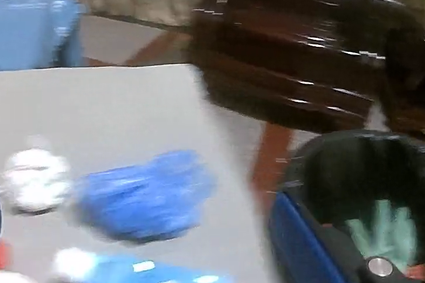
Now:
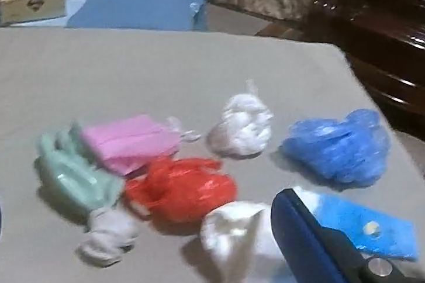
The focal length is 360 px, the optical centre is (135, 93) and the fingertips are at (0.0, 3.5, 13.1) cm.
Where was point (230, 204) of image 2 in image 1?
out of view
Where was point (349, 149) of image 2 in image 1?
[142, 204]
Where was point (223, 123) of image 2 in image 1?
[7, 183]
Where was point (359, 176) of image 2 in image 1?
[157, 230]
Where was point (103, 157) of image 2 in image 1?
out of view
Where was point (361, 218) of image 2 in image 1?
[151, 278]
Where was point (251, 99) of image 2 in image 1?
[38, 155]
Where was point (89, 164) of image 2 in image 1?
out of view
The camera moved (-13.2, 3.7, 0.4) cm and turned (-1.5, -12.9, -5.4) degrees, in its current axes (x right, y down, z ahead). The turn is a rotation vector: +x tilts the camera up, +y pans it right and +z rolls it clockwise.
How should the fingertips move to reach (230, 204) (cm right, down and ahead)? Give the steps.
Match in image 1: out of view, so can't triangulate
Depth ≈ 21.5 cm
Right of the camera ≈ 6.0 cm
Down from the camera ≈ 7.1 cm
Offset = (right, down, depth) - fingertips = (6.0, 7.1, 21.5) - (0.0, 3.5, 13.1) = (6.0, 3.6, 8.4) cm
Is that point where the fingertips would close? no
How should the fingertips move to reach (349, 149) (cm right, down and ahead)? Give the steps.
Match in image 1: (142, 204)
Lens distortion: too large to triangulate
Depth ≈ 27.7 cm
Right of the camera ≈ 19.1 cm
Down from the camera ≈ 5.1 cm
Offset = (right, down, depth) - fingertips = (19.1, 5.1, 27.7) - (0.0, 3.5, 13.1) = (19.1, 1.6, 14.6) cm
Is that point where the fingertips would close? no
